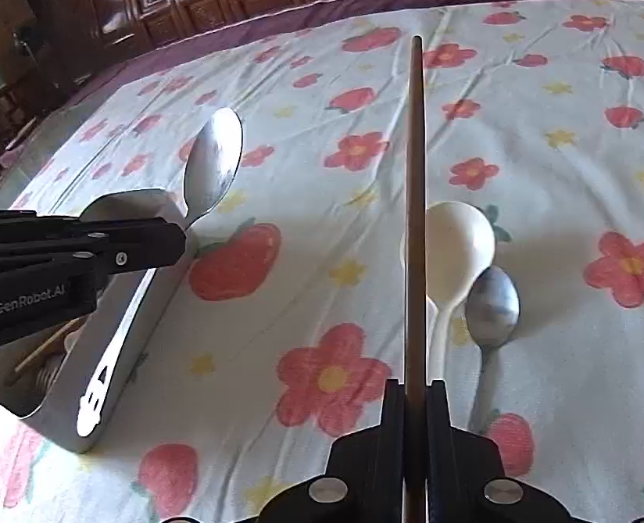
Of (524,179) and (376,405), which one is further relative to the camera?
(524,179)

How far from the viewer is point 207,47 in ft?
4.23

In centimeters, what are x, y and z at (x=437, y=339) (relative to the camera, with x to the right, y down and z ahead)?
(6.1, 4.2, 25.0)

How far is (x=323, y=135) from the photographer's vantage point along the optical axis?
1.451ft

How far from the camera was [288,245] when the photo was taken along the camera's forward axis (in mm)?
350

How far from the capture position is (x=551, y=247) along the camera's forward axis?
26.3cm

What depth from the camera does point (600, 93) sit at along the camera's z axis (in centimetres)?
34.9

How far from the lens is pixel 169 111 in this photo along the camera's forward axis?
65.9cm

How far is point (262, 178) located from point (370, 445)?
357 mm

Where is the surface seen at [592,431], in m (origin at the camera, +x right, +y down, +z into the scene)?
(0.121, 0.079, 0.184)

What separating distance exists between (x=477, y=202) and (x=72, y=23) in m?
2.11

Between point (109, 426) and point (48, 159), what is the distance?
2.274ft

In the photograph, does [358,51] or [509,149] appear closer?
[509,149]

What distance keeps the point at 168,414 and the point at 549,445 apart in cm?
22.4

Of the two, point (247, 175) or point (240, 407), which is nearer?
point (240, 407)

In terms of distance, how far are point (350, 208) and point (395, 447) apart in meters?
0.27

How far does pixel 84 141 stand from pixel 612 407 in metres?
0.84

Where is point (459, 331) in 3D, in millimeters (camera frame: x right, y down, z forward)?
(73, 38, 250)

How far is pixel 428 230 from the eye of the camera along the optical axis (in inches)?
10.91

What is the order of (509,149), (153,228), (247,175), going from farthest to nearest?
(247,175) → (509,149) → (153,228)

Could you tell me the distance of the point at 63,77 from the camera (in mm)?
1755

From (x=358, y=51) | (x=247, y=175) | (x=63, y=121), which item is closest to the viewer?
(x=247, y=175)

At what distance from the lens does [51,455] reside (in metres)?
0.30
